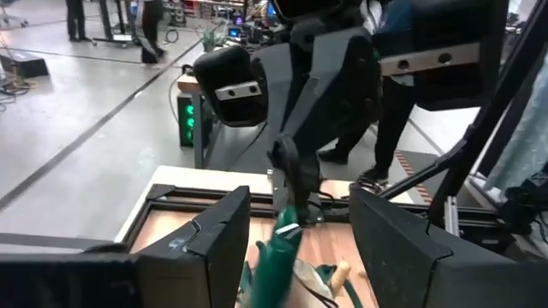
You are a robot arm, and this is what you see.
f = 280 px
Shift the hand to face the pruner located at (282,244): how much over and up or down? (Unit: millimeters) Approximately 7 millimeters to the left and 19 millimeters down.
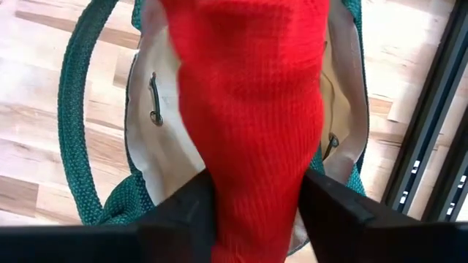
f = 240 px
Shift the hand to face the red glove located at (251,109): how much over and up or down? (Unit: millimeters) Approximately 6 millimeters to the left and 35 millimeters up.
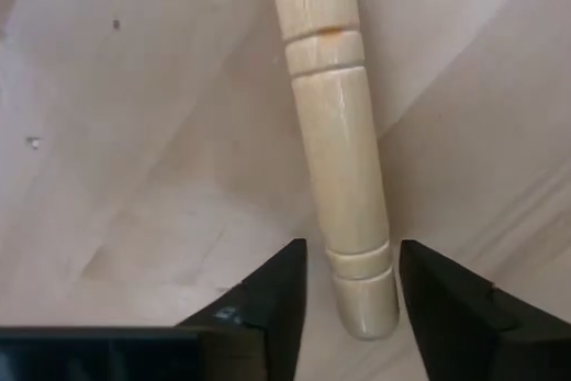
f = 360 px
Shift the hand to face the trowel located at (339,154): how much over and up or down? (Unit: millimeters) Approximately 6 millimeters to the left and 38 millimeters up.
